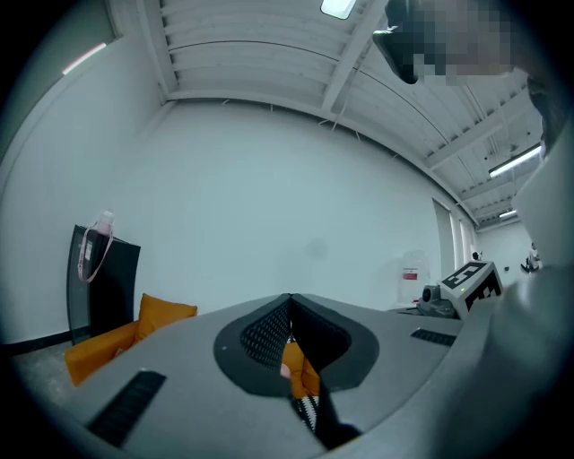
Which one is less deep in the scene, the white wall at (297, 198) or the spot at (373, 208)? the white wall at (297, 198)
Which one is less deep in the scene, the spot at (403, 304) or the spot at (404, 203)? the spot at (403, 304)
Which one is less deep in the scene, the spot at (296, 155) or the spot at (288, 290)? the spot at (288, 290)
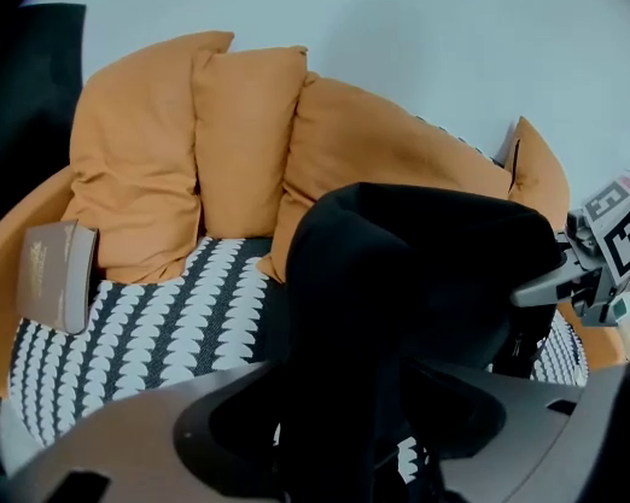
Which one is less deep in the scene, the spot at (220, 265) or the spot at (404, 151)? the spot at (404, 151)
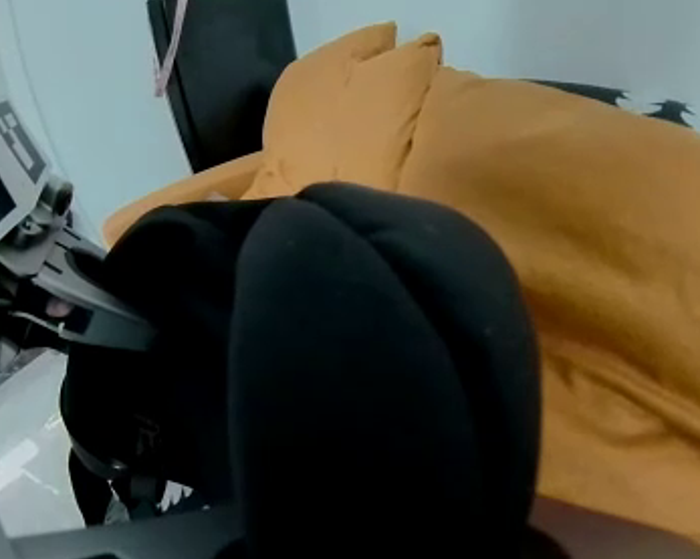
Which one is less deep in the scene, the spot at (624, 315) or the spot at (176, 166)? the spot at (624, 315)
